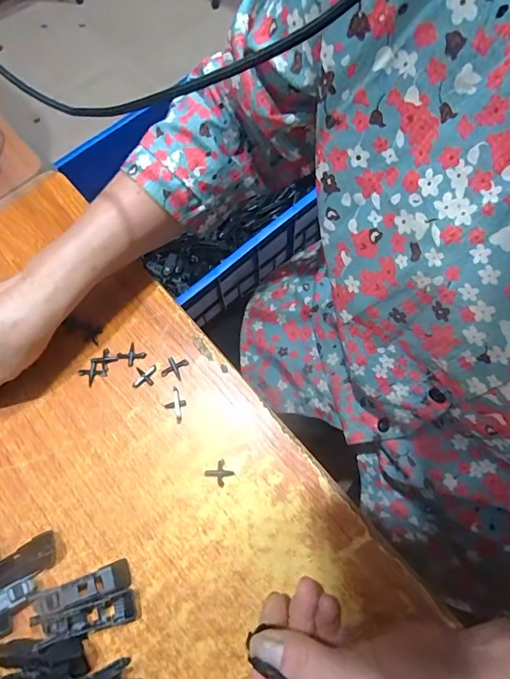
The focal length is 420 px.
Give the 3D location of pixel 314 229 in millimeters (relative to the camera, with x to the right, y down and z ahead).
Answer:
(129, -238, 910)

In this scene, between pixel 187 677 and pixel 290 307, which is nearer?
pixel 187 677

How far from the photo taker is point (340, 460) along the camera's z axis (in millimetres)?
804

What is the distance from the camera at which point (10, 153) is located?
0.45 metres

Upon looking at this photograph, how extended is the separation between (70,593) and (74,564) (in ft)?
0.08

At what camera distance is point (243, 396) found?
34.7cm

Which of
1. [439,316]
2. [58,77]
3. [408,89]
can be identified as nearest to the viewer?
[408,89]

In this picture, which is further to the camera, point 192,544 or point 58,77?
point 58,77

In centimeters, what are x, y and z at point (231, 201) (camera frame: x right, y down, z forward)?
(-2.1, -12.2, 37.3)

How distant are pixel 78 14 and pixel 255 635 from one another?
192.9 cm

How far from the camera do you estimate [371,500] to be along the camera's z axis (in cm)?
43.2

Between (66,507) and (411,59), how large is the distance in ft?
1.19

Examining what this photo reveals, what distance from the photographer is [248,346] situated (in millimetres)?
482

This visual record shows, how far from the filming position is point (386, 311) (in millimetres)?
275

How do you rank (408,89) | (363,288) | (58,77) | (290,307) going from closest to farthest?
(408,89) < (363,288) < (290,307) < (58,77)

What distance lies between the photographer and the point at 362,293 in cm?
28.1

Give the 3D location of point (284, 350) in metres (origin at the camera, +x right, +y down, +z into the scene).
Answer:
(0.032, 0.012, 0.462)

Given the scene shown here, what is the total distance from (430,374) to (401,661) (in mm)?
165

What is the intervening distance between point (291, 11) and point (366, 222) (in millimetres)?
128

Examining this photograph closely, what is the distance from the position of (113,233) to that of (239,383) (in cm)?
15.3

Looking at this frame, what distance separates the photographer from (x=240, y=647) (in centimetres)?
28.6

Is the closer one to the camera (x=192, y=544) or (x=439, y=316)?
(x=439, y=316)

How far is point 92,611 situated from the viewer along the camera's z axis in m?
0.29
